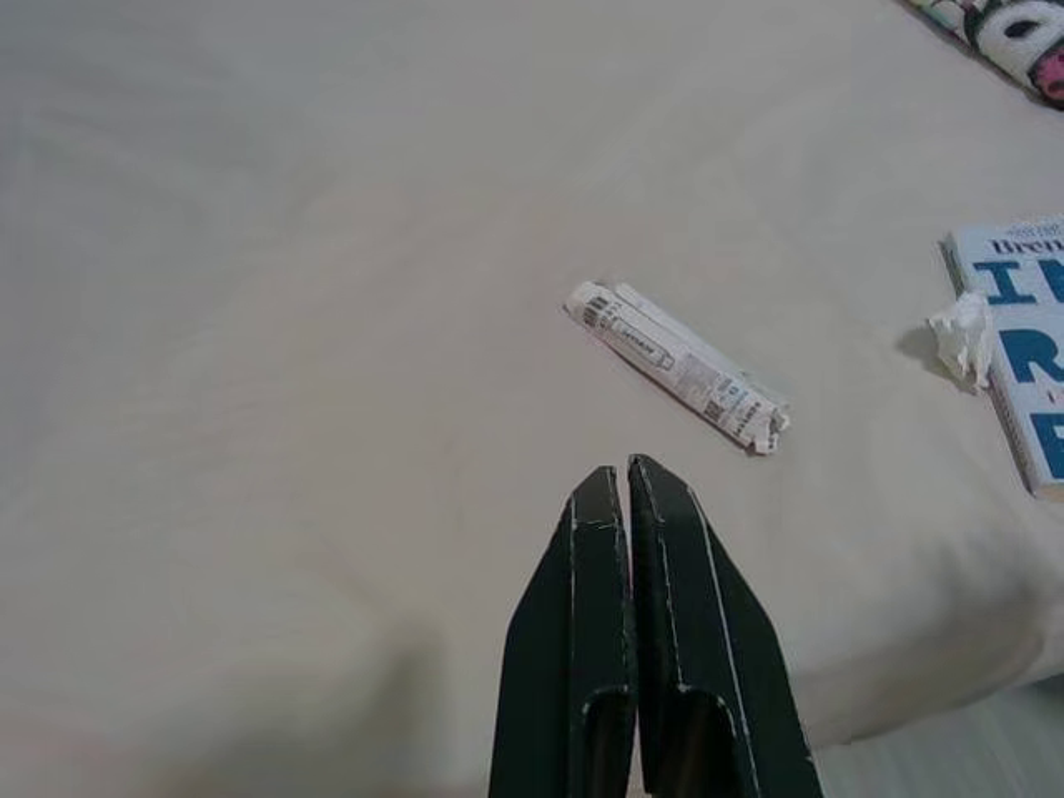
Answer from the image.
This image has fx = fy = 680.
the book at column 1014, row 261 depth (from camera)	40.7 centimetres.
the white wrapper at column 619, row 315 depth (from camera)	39.5 centimetres.
estimated width of the white wrapper at column 619, row 315	3.6 centimetres.
est. distance the white wrapper at column 619, row 315 to the book at column 1014, row 261	24.6 centimetres.
the white wrapper at column 619, row 315 end-to-end length	14.7 centimetres.
